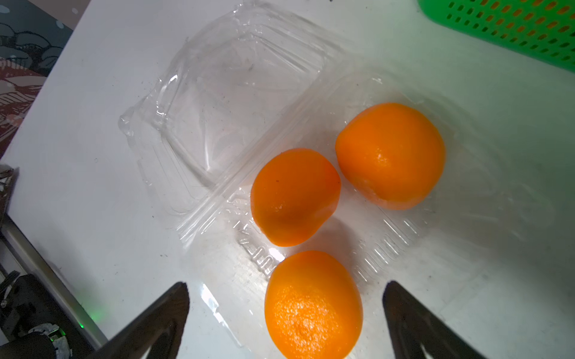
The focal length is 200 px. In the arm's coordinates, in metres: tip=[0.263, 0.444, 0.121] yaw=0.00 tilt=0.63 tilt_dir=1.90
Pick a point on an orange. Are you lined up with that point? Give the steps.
Orange: pixel (314, 312)
Going straight down, the gripper lands at: (306, 259)
Offset right in the image ≈ 0.008 m
Offset up in the image ≈ -0.029 m
Image right, in the arm's axes = (cos(yaw), sin(yaw)) = (cos(0.00), sin(0.00)) = (1.000, 0.000)
Image up, in the arm's axes = (-sin(yaw), cos(yaw)) = (0.000, 1.000)
Move = offset right · image right + offset up · image up = 0.008 · (1.000, 0.000) + (-0.029) · (0.000, 1.000) = (0.008, -0.029) m
Target = tip + move = (0.263, 0.444) + (0.008, -0.029) = (0.271, 0.415) m
Distance to move = √(0.008² + (-0.029)²) = 0.030 m
Lined up (within 0.02 m)? 0.030 ≥ 0.02, so no
